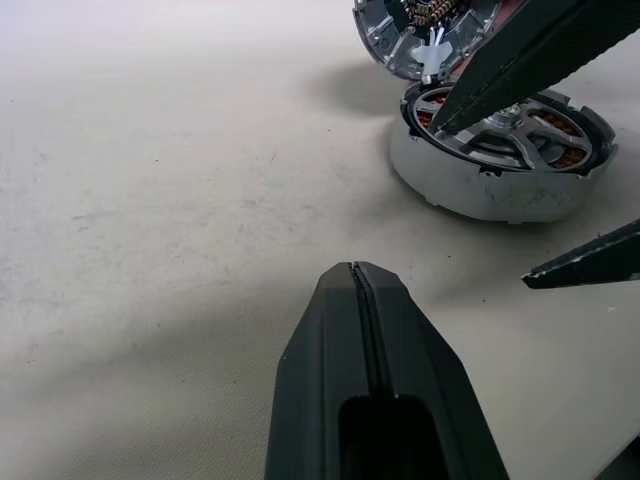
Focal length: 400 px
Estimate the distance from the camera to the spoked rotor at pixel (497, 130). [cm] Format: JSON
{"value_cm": 16.9}
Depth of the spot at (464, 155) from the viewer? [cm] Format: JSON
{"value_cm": 16.0}
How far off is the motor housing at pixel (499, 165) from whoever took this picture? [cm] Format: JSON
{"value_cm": 15.7}
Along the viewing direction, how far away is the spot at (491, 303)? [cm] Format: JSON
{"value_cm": 14.1}
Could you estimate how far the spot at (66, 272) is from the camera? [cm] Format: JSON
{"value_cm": 14.7}
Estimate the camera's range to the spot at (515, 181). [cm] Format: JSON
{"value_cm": 15.5}
